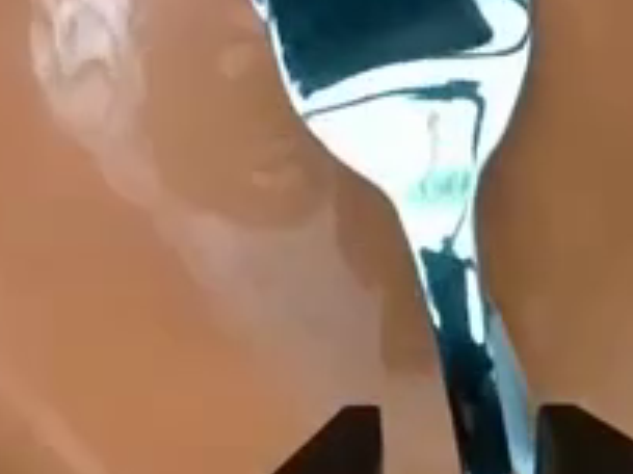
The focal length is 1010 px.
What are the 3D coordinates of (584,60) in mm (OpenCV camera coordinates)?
(28, -19, 106)

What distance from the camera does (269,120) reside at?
4.50 inches

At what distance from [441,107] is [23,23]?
48mm

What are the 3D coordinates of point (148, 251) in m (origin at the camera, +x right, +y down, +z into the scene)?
(-0.020, 0.002, 0.124)

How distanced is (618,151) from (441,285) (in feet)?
0.08

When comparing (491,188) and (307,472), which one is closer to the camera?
(307,472)

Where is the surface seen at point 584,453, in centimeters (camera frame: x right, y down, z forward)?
(2.4, 2.0, 9.0)

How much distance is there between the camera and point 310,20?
106 millimetres

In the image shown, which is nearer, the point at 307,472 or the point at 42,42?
the point at 307,472

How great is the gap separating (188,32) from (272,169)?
1.8 centimetres

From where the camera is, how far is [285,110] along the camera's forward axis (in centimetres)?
11.4

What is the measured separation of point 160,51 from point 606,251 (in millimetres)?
55

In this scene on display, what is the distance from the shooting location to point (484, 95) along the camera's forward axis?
0.11 metres

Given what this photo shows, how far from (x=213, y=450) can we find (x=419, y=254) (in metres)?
0.04

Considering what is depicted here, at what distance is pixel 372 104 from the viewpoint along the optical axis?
0.11 m

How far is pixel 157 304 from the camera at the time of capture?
0.13m

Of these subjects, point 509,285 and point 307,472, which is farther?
point 509,285

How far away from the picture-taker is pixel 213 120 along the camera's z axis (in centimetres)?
11.6

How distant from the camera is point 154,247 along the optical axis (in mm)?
123

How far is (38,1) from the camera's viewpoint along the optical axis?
0.374ft

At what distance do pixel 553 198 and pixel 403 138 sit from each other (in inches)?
0.75
